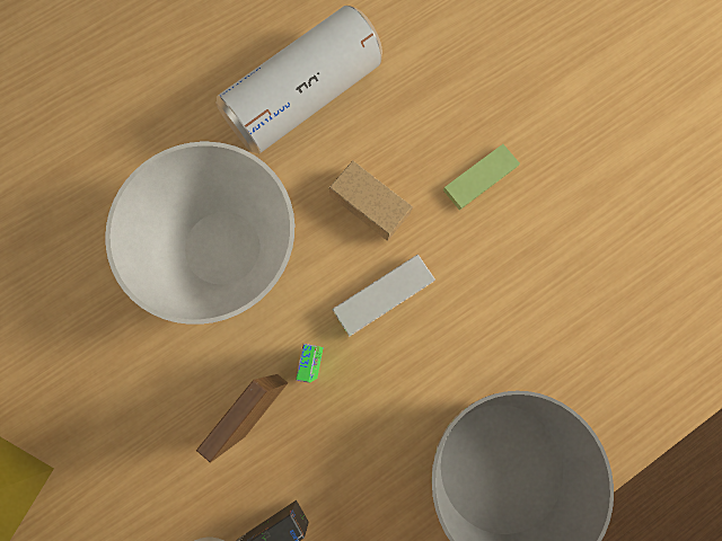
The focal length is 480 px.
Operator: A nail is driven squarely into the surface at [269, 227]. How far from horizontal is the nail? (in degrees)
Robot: 35 degrees
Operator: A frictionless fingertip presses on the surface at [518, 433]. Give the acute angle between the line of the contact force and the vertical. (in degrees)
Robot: 0 degrees
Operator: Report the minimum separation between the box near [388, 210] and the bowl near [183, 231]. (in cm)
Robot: 4.4 cm
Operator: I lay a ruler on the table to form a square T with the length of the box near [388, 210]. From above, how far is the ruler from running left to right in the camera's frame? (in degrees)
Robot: 54 degrees
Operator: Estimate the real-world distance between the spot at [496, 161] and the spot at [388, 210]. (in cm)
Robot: 10.4 cm
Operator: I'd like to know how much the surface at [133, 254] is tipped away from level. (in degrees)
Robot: 63 degrees
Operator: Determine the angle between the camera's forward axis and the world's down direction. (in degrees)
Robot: 10 degrees
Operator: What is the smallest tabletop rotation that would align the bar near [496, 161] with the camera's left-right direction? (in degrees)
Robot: 37 degrees
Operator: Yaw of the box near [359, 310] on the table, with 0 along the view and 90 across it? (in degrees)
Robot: 54 degrees
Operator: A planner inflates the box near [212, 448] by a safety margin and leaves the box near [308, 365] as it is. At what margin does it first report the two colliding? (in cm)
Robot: 1.4 cm
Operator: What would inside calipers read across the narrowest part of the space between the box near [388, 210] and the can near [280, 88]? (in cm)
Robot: 5.1 cm
